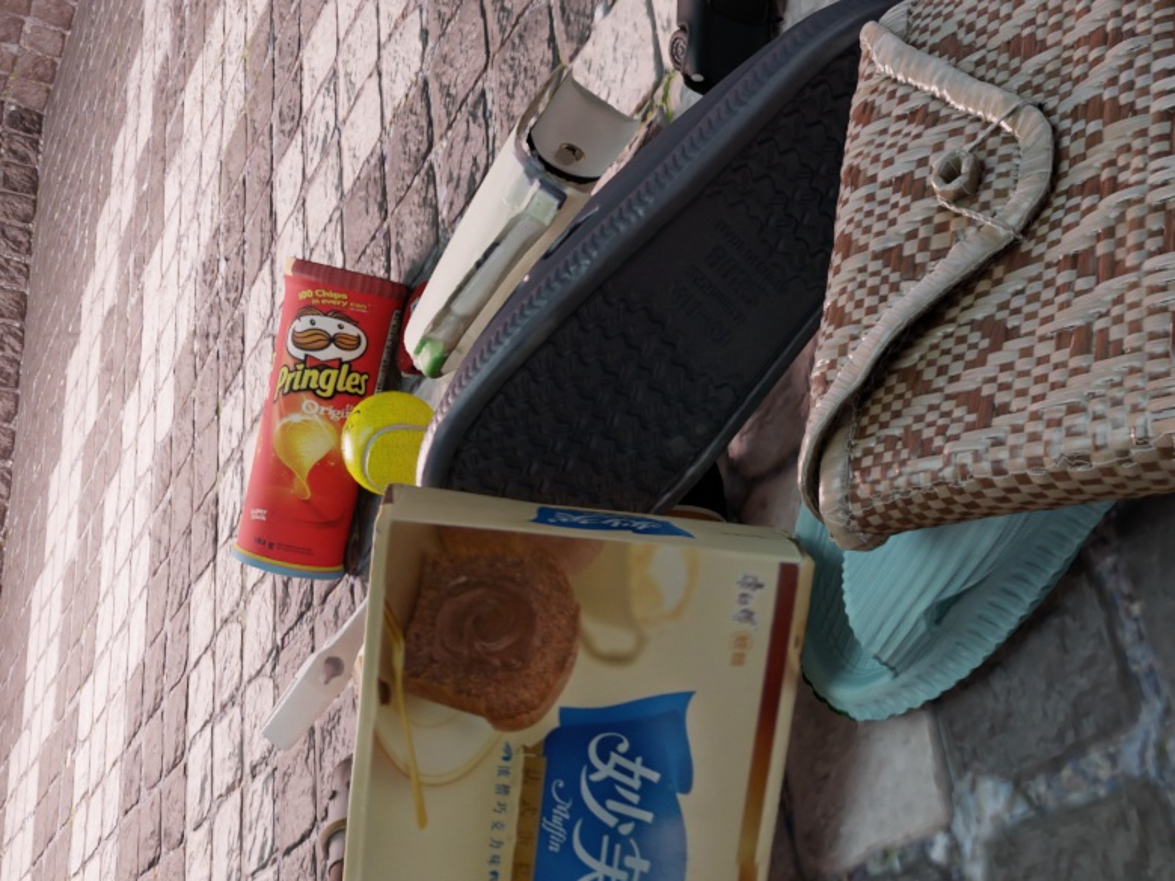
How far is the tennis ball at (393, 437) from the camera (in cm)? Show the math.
Edges: (381, 392), (381, 494)
Real size parallel to the image plane ≈ 6.4 cm
Apparent size = 494 − 392 = 102 px
Focal length ≈ 1380 px
Distance from the camera = focal length × real size ÷ apparent size = 1380 × 6.4 ÷ 102 = 86.6 cm
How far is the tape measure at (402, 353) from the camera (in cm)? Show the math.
Edges: (414, 287), (411, 376)
Real size parallel to the image plane ≈ 5.9 cm
Apparent size = √((414 − 411)² + (376 − 287)²) = 89 px
Distance from the camera = focal length × real size ÷ apparent size = 1380 × 5.9 ÷ 89 = 91.5 cm
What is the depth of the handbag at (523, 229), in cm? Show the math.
Edges: (604, 99), (410, 366)
Real size parallel to the image plane ≈ 16.4 cm
Apparent size = √((604 − 410)² + (366 − 99)²) = 330 px
Distance from the camera = focal length × real size ÷ apparent size = 1380 × 16.4 ÷ 330 = 68.6 cm
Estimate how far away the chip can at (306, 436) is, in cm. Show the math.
Edges: (348, 270), (279, 574)
Real size parallel to the image plane ≈ 22.1 cm
Apparent size = √((348 − 279)² + (574 − 270)²) = 312 px
Distance from the camera = focal length × real size ÷ apparent size = 1380 × 22.1 ÷ 312 = 97.8 cm
